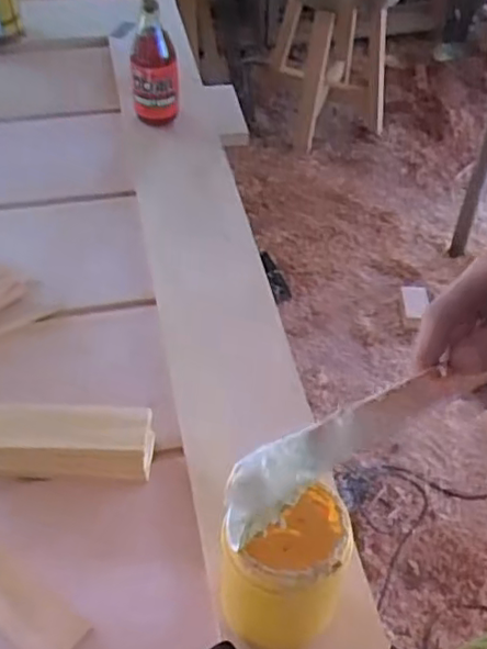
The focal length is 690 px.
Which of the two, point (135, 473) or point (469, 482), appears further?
point (469, 482)

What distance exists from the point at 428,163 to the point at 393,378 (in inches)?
42.96

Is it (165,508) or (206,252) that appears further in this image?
(206,252)

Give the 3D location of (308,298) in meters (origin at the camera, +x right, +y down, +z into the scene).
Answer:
(0.190, -0.075, 2.032)

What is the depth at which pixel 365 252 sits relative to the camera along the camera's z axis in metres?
2.167

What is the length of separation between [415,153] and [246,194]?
2.279 feet

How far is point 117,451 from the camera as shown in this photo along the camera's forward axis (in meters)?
0.645

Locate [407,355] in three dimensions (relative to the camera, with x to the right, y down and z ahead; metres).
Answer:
(0.438, 0.082, 1.844)

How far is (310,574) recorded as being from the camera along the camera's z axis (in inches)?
17.84

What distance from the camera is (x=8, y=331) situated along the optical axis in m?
0.791

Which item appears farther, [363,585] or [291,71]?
[291,71]

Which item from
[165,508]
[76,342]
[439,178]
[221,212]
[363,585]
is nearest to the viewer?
[363,585]

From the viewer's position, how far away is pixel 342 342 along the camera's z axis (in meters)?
1.893

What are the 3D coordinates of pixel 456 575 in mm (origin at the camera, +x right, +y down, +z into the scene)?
(457, 537, 1440)

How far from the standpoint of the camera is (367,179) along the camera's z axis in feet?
8.218

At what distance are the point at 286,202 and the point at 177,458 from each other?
5.853 ft

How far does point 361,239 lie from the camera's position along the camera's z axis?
7.269 feet

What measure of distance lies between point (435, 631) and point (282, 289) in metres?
1.026

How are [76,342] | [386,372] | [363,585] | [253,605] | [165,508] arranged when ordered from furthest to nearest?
[386,372]
[76,342]
[165,508]
[363,585]
[253,605]

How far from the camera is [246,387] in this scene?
2.533 ft

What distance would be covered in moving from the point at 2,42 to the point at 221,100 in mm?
408

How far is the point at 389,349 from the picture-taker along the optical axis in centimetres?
185.8

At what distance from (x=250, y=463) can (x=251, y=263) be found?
559 mm
